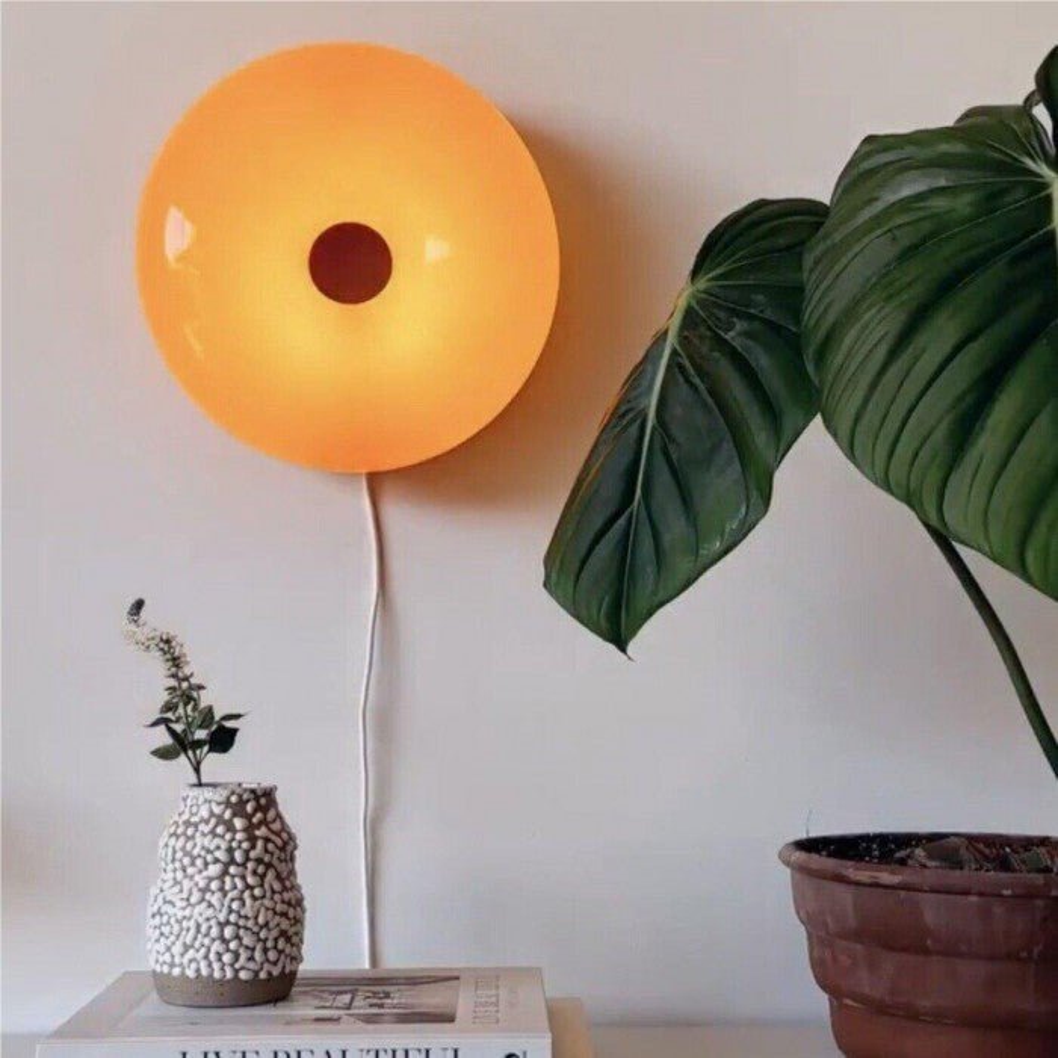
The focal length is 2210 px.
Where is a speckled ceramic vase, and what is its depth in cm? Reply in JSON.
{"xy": [225, 900], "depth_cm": 130.6}
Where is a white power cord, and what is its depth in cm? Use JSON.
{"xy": [363, 724], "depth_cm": 153.5}
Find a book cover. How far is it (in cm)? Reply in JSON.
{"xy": [322, 1017], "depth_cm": 127.8}
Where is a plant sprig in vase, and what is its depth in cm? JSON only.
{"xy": [182, 700], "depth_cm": 137.7}
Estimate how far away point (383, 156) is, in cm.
148.4
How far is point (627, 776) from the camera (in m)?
1.541
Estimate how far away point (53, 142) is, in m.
1.573
